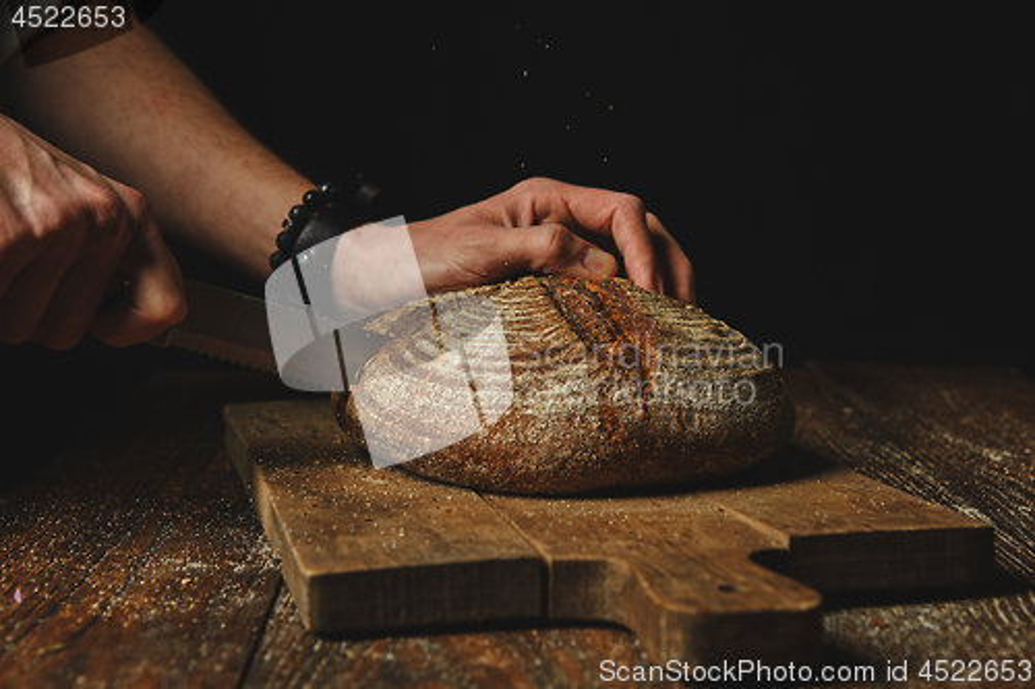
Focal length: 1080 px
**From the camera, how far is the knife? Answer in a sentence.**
I'd estimate 0.562 m.

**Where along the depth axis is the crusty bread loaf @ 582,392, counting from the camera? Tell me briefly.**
Roughly 0.505 m from the viewpoint.

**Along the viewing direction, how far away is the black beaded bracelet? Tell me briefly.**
About 0.648 m.

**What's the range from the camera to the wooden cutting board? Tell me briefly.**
0.433 m or so.

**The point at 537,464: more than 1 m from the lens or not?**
no

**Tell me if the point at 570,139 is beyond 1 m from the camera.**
no

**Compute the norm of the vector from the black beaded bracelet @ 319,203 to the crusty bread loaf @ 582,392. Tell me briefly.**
approx 0.233 m

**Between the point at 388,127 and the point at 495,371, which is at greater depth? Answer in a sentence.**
It's the point at 388,127.

